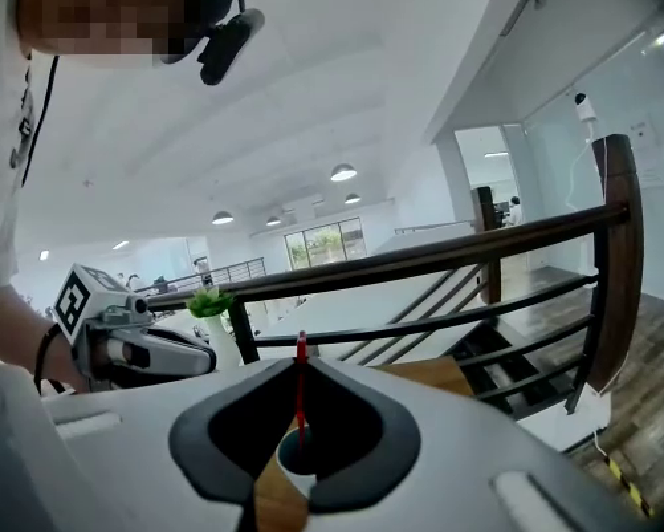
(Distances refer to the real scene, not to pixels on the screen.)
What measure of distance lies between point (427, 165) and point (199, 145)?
14.213 feet

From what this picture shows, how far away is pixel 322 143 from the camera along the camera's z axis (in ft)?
14.575

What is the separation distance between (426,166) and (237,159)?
4081mm

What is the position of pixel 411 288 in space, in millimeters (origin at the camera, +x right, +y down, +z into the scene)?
(801, 226, 1970)

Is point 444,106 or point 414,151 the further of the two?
point 414,151

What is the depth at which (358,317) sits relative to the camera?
6.787ft

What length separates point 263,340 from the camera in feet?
2.330

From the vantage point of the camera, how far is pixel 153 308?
0.784 m

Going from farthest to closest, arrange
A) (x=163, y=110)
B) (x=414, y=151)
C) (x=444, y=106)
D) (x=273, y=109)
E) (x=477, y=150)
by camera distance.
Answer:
(x=477, y=150), (x=414, y=151), (x=273, y=109), (x=163, y=110), (x=444, y=106)

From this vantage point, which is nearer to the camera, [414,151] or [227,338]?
[227,338]

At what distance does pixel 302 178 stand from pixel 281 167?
777mm

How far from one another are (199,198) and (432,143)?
19.396 feet

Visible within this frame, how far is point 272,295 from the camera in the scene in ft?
2.154

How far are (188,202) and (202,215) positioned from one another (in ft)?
1.859

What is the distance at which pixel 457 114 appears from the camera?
7.276 feet

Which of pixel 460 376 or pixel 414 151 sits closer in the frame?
pixel 460 376

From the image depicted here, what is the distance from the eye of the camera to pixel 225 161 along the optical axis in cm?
397.5

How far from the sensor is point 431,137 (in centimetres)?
237.0

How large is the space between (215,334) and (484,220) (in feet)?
7.371

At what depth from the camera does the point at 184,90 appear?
1.794 metres

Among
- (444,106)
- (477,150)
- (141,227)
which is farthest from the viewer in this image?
(477,150)

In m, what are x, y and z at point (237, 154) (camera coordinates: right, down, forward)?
(-2.105, -2.576, 3.897)

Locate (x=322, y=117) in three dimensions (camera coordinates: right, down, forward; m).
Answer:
(-0.114, -2.972, 3.453)
